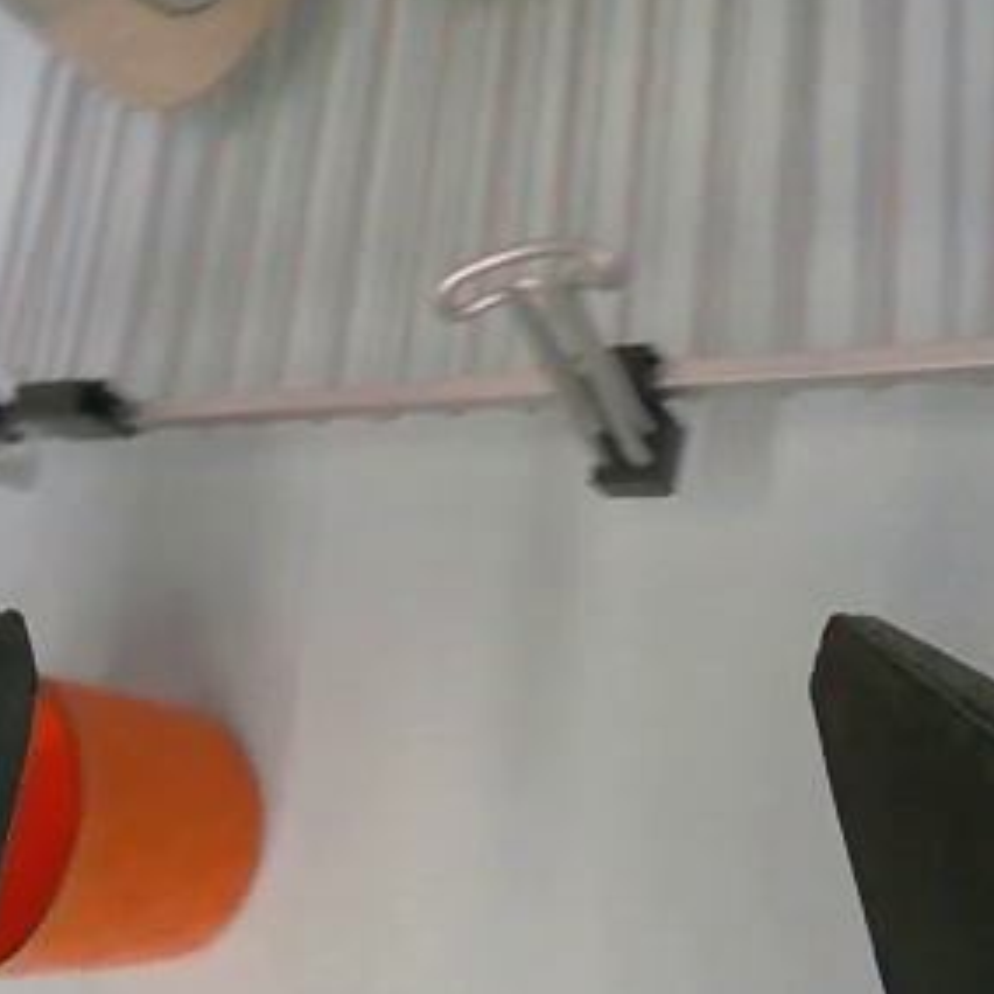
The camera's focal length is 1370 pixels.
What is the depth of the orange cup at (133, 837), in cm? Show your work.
True size ≈ 7.8 cm
Opposite edges: (105, 962), (164, 703)
Size in the image = √((164 − 105)² + (962 − 703)²) = 266 px
Depth = focal length × true size ÷ size in the image = 1370 × 7.8 ÷ 266 = 40.2 cm
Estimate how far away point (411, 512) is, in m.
0.44
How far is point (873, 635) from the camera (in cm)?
13.5
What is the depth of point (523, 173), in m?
0.45
